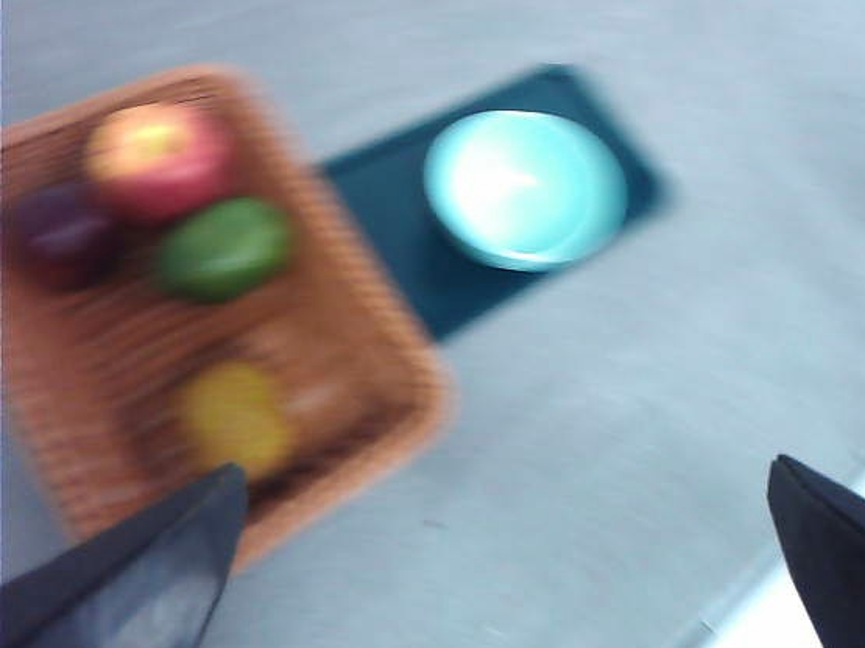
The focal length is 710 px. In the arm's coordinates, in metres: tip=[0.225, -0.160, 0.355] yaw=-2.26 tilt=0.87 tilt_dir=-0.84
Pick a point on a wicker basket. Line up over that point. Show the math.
Wicker basket: at (98, 355)
Spot straight below the gripper: (415, 634)
Error right in the image ≈ -0.200 m
Error up in the image ≈ 0.150 m
Image right, in the arm's axes = (cos(yaw), sin(yaw)) = (cos(-2.26), sin(-2.26)) = (-0.636, -0.772)
Image up, in the arm's axes = (-sin(yaw), cos(yaw)) = (0.772, -0.636)
Move = error right * image right + error up * image up = -0.200 * (-0.636, -0.772) + 0.150 * (0.772, -0.636) = (0.243, 0.059) m
Goal = tip + move = (0.225, -0.160) + (0.243, 0.059) = (0.468, -0.101) m
Distance to move = sqrt(0.243^2 + 0.059^2) = 0.250 m
Already lined up (within 0.02 m)? 0.250 >= 0.02, so no
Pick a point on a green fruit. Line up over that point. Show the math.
Green fruit: at (234, 245)
Spot straight below the gripper: (415, 634)
Error right in the image ≈ -0.123 m
Error up in the image ≈ 0.204 m
Image right, in the arm's axes = (cos(yaw), sin(yaw)) = (cos(-2.26), sin(-2.26)) = (-0.636, -0.772)
Image up, in the arm's axes = (-sin(yaw), cos(yaw)) = (0.772, -0.636)
Move = error right * image right + error up * image up = -0.123 * (-0.636, -0.772) + 0.204 * (0.772, -0.636) = (0.236, -0.035) m
Goal = tip + move = (0.225, -0.160) + (0.236, -0.035) = (0.461, -0.195) m
Distance to move = sqrt(0.236^2 + (-0.035)^2) = 0.239 m
Already lined up (within 0.02 m)? 0.239 >= 0.02, so no
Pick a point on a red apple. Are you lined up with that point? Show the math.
Red apple: at (158, 159)
Spot straight below the gripper: (415, 634)
Error right in the image ≈ -0.168 m
Error up in the image ≈ 0.244 m
Image right, in the arm's axes = (cos(yaw), sin(yaw)) = (cos(-2.26), sin(-2.26)) = (-0.636, -0.772)
Image up, in the arm's axes = (-sin(yaw), cos(yaw)) = (0.772, -0.636)
Move = error right * image right + error up * image up = -0.168 * (-0.636, -0.772) + 0.244 * (0.772, -0.636) = (0.295, -0.025) m
Goal = tip + move = (0.225, -0.160) + (0.295, -0.025) = (0.520, -0.185) m
Distance to move = sqrt(0.295^2 + (-0.025)^2) = 0.296 m
Lined up (within 0.02 m)? 0.296 >= 0.02, so no
